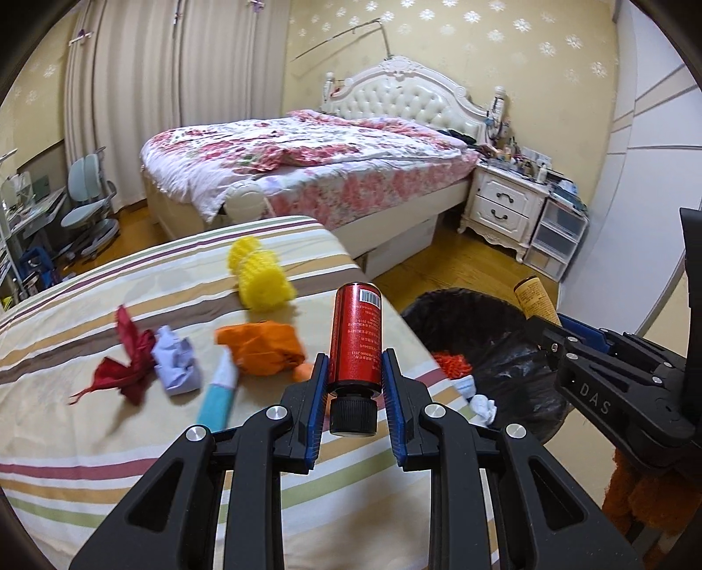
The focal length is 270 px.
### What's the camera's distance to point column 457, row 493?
It's 4.4 cm away.

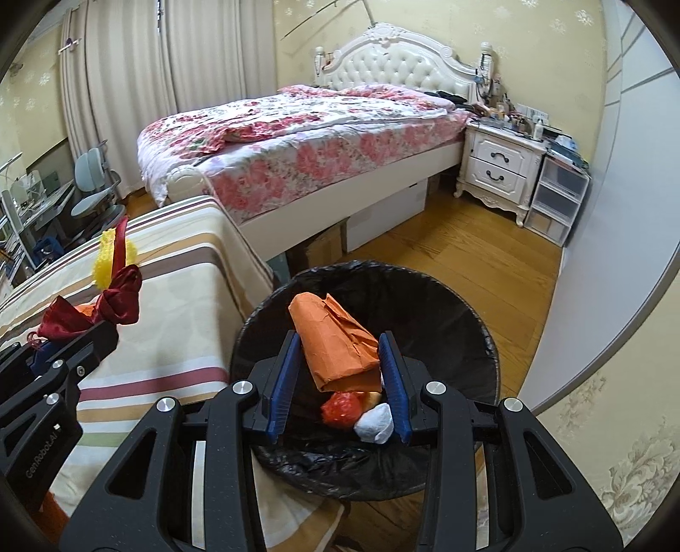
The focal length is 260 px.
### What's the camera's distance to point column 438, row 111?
It's 114.8 cm away.

